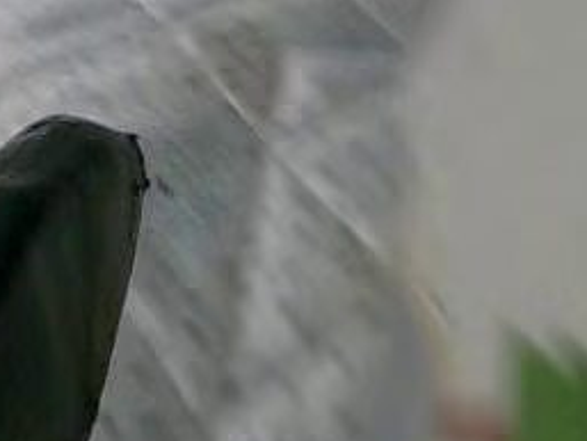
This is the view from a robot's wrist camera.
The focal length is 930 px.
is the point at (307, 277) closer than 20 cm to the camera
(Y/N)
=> N
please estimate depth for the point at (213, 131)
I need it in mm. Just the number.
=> 423
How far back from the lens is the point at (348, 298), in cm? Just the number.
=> 36.5
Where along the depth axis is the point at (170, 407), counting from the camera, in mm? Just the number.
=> 338
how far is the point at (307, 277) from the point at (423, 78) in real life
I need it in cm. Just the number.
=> 10.9
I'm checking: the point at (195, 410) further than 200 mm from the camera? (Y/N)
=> Y
